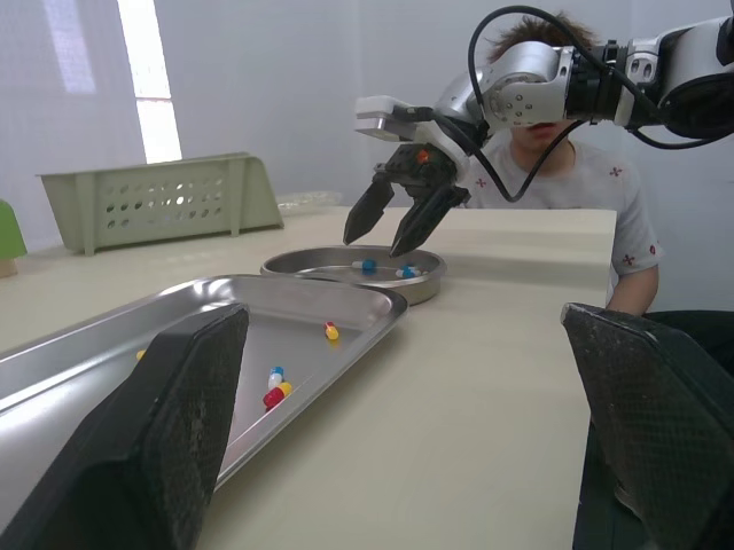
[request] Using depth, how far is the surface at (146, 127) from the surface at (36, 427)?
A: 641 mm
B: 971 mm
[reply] B
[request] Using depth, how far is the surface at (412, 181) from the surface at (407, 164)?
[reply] 16 mm
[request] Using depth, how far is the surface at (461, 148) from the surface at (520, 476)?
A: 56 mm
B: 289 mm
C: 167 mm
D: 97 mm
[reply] B
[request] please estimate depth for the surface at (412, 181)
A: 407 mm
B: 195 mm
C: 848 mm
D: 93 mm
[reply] A
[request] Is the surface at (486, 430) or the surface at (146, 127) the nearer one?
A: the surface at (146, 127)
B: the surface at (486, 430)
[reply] B
